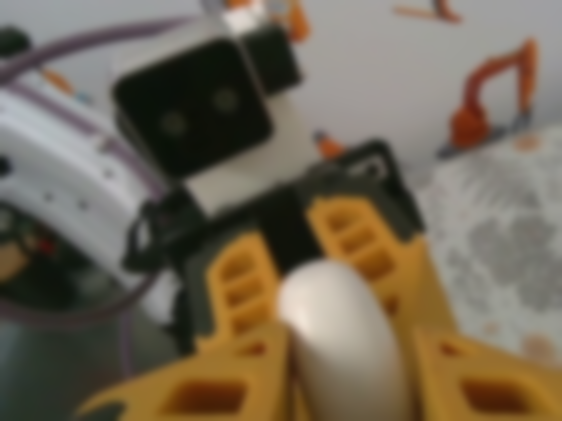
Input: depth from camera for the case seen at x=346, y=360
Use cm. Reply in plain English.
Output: Maybe 8.4 cm.
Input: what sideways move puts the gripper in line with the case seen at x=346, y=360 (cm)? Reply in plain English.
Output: Just about 0.2 cm to the left.
